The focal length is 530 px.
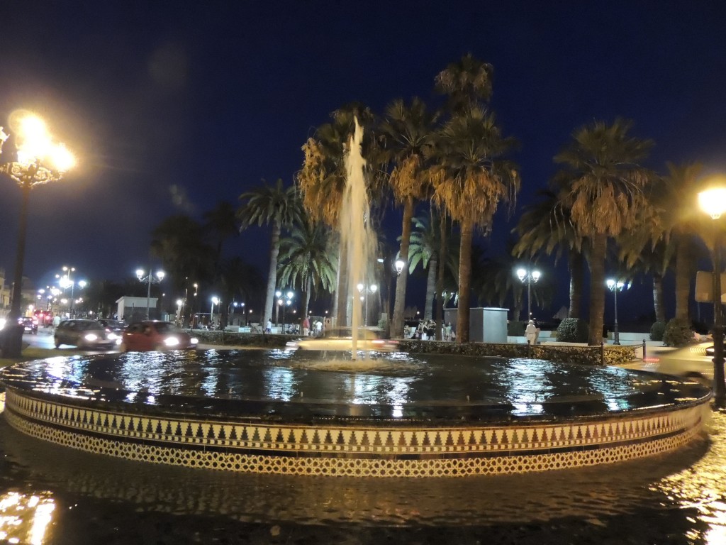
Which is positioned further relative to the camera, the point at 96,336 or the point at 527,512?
the point at 96,336

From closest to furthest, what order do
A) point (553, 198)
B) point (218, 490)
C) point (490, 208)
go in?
point (218, 490)
point (490, 208)
point (553, 198)

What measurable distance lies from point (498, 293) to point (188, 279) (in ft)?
109

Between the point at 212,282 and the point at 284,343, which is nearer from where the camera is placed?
the point at 284,343

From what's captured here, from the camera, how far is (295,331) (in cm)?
5128

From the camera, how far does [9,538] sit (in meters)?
3.63

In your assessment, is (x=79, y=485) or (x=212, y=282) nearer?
(x=79, y=485)

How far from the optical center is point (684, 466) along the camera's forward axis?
5.85 m

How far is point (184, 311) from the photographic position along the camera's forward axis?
209ft

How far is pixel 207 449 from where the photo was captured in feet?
17.4

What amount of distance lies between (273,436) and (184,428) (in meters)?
0.95

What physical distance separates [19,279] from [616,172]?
23105 millimetres

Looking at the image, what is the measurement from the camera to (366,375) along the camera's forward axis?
1038 centimetres

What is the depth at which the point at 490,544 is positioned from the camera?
12.2 ft

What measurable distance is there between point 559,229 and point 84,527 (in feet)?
93.9

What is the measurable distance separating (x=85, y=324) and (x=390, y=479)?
23.7 m

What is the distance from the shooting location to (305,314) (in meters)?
47.1

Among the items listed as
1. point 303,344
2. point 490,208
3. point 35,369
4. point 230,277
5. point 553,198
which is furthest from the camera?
point 230,277

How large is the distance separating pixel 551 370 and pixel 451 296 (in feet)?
172

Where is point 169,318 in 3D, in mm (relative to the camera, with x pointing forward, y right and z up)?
(66438, -24096, -5792)

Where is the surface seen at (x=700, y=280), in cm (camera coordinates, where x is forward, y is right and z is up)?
(1176, 746, -18)

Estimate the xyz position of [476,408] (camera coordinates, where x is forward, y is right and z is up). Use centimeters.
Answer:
(573, 122, -146)

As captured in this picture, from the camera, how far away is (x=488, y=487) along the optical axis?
4.93 meters
